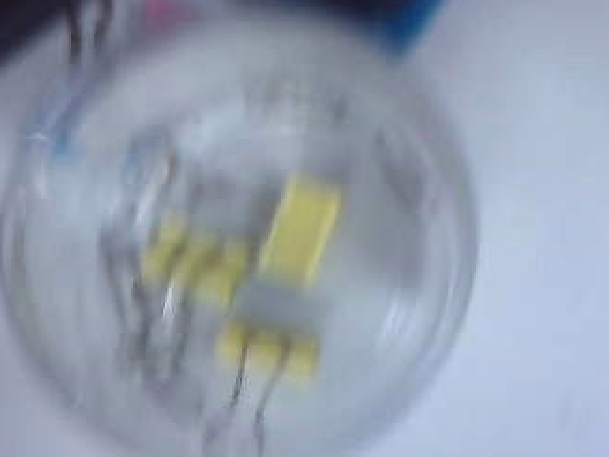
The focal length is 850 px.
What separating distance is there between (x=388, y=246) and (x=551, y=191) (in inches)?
1.91

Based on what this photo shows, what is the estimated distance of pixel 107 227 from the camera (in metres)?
0.241

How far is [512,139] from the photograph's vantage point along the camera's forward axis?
0.772 feet

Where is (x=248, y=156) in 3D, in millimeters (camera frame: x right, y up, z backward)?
(-16, 20, -240)

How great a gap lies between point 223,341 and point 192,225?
3.3 cm

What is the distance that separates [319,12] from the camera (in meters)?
0.221

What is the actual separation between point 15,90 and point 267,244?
0.083 meters

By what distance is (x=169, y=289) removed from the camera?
238mm

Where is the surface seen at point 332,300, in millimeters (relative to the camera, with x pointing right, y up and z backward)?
(8, -20, -234)

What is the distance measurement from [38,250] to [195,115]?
2.20 inches

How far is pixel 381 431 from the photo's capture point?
0.230 m

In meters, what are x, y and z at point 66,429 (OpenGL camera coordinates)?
(-0.062, -0.053, -0.236)

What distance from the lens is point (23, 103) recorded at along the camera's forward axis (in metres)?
0.248

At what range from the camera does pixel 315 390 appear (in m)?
0.232

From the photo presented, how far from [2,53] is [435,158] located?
0.394ft

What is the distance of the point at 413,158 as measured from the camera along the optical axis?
237mm

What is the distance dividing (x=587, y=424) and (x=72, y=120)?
0.165 m

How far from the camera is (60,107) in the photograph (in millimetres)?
246
